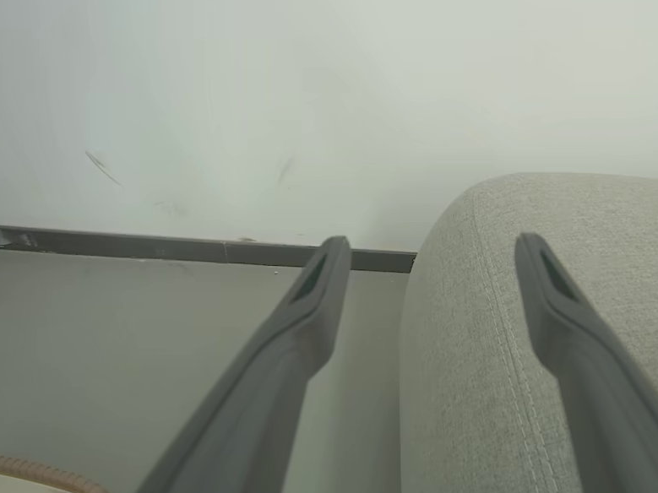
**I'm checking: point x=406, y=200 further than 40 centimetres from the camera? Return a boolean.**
True

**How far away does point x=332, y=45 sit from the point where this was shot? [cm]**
55.0 centimetres.

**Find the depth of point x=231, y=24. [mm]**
554 millimetres.

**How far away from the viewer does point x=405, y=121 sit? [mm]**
597 millimetres.

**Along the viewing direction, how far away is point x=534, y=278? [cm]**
8.8 centimetres.

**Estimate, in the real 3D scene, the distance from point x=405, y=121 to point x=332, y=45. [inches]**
5.4 inches.

